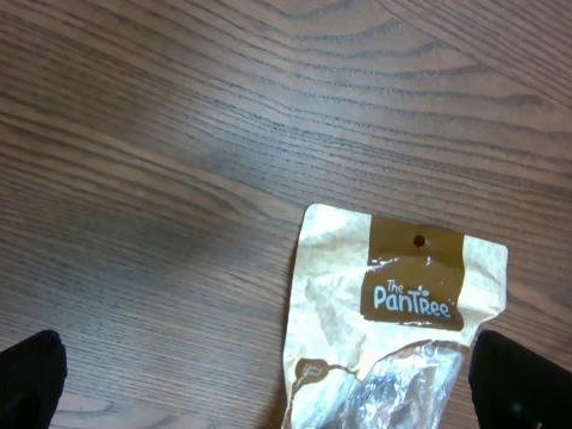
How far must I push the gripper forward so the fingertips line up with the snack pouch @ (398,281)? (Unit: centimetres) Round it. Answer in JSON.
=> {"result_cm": 14}
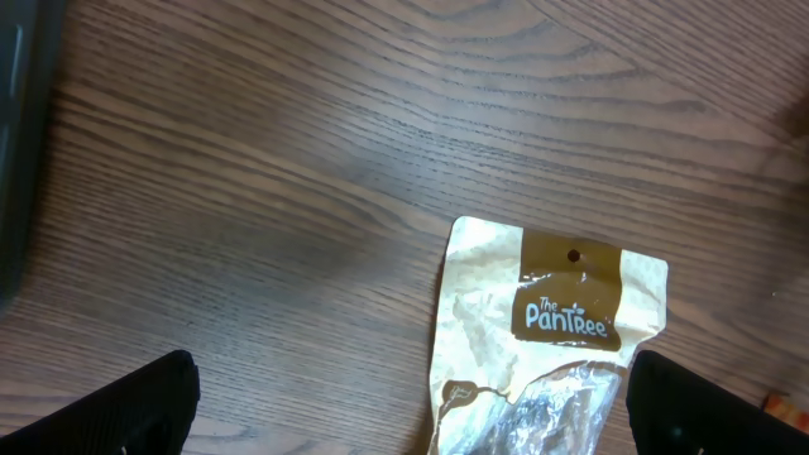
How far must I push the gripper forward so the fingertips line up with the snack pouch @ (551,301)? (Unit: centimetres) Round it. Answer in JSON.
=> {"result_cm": 14}
